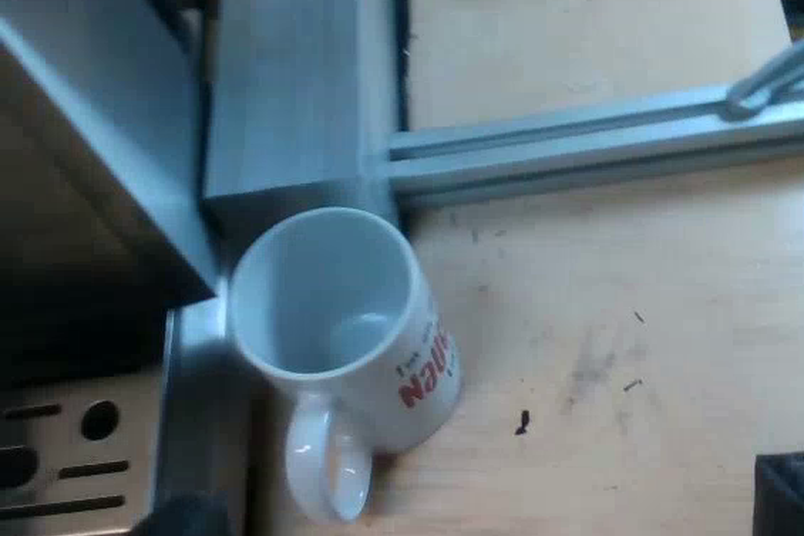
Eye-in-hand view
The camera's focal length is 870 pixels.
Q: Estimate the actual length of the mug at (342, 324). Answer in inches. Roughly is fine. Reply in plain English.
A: The longest visible dimension of the mug at (342, 324) is 5 inches.
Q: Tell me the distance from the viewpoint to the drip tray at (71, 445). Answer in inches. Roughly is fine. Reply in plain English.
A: Measured from the camera, the drip tray at (71, 445) is 15 inches away.
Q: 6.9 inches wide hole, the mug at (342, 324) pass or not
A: Yes.
